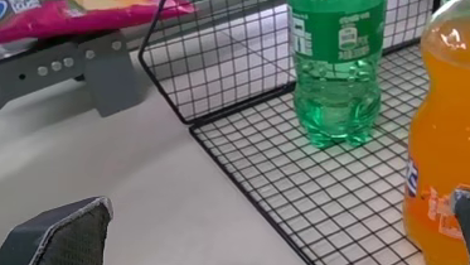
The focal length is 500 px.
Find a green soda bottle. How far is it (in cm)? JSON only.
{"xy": [335, 23], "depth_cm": 31.0}
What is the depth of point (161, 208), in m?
0.34
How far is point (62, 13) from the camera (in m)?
0.40
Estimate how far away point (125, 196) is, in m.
0.35
